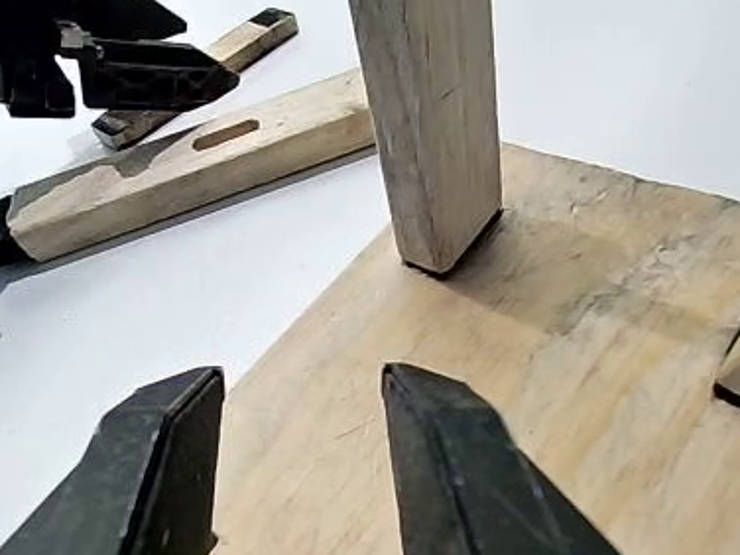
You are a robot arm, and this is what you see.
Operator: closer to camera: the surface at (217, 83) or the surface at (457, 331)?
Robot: The surface at (457, 331).
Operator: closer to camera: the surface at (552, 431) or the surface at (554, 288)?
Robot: The surface at (552, 431).
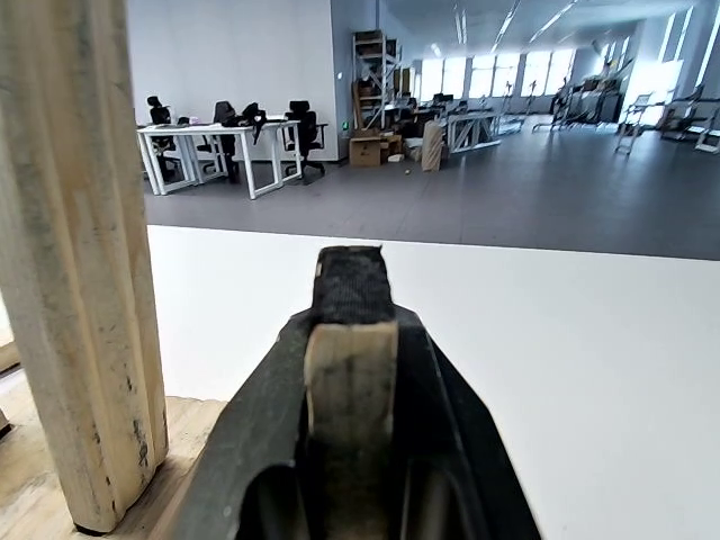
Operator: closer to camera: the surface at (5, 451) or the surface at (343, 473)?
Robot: The surface at (343, 473).
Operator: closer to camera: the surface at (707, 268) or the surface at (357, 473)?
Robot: The surface at (357, 473).
